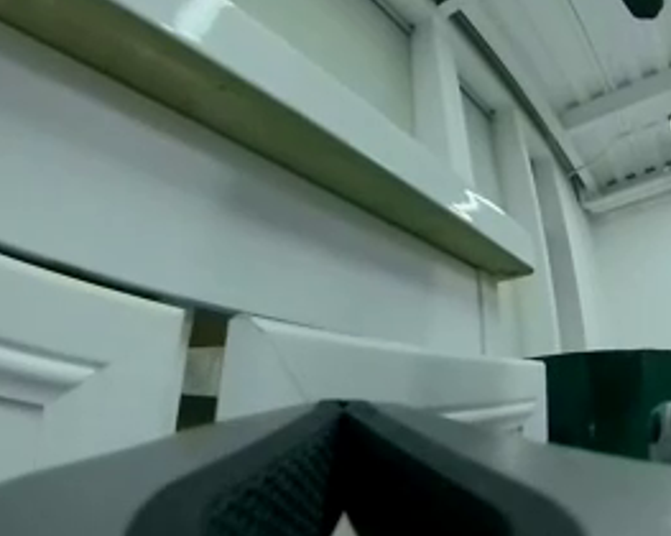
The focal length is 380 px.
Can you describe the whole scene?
The camera looks up at white furniture with panelled fronts below a glossy ledge that sticks out. White uprights rise above the ledge toward a ribbed white ceiling, and a dark green object stands at the right. Dark gripper fingers fill the bottom of the view.
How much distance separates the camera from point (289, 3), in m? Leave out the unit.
1.26
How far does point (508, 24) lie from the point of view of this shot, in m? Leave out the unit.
2.15
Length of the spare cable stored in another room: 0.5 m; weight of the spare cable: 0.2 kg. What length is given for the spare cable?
The spare cable's length is given as 0.5 m.
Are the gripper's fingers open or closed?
The gripper looks closed, with its fingertips meeting.
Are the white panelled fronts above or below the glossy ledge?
Below the glossy ledge
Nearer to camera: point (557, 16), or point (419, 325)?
point (419, 325)
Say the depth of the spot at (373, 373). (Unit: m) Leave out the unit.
0.16
